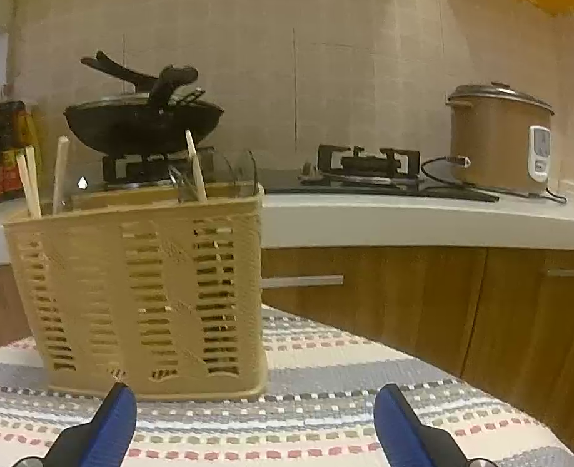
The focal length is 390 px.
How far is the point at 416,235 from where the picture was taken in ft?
1.523

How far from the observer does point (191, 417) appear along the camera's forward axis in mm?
239

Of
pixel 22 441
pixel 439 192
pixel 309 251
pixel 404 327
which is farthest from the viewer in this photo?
pixel 439 192

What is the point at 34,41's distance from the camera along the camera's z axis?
0.823 meters

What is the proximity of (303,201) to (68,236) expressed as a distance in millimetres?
289

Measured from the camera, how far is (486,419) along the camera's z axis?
0.750 ft

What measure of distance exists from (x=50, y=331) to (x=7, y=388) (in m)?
0.088

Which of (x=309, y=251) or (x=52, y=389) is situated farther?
(x=309, y=251)

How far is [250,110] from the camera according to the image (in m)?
0.970

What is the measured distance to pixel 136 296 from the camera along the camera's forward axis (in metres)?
0.232

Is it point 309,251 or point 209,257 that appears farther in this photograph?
point 309,251

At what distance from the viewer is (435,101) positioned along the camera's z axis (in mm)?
1028

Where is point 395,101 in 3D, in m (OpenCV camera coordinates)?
(0.305, -0.379, 1.014)

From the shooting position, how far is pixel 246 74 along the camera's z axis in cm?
94.7

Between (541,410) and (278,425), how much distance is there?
0.721m

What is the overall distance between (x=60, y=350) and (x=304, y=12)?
0.996m

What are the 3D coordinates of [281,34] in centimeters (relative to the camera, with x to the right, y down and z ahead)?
(-0.5, -53.6, 93.3)
